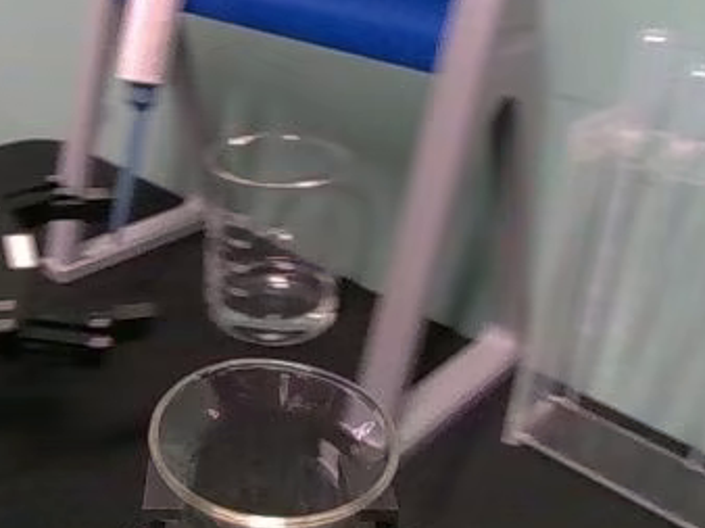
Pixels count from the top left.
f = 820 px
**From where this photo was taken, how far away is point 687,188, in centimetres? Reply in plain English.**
The camera is separated from point 687,188 by 43.7 cm.

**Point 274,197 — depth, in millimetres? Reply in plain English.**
The distance between the lens and point 274,197 is 478 mm.

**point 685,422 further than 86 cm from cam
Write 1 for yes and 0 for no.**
0

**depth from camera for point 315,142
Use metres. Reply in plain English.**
The camera is separated from point 315,142 by 0.538 m.

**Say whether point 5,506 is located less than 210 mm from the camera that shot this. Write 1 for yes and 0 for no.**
0

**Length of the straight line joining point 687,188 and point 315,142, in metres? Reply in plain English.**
The real-world distance between point 687,188 and point 315,142 is approximately 0.219 m.

